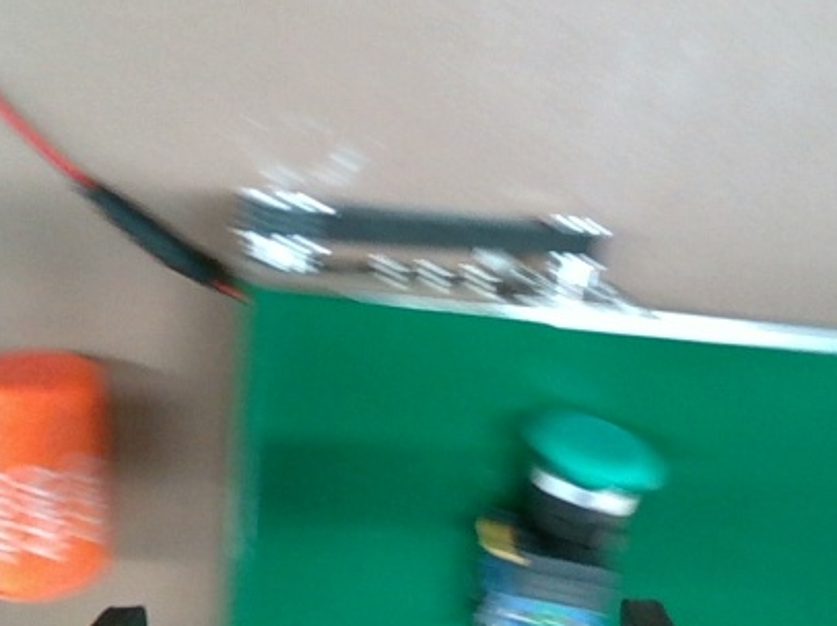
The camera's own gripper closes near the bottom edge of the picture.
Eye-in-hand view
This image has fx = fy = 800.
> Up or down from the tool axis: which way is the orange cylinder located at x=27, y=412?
up
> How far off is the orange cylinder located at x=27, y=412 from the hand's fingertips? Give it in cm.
16.9cm
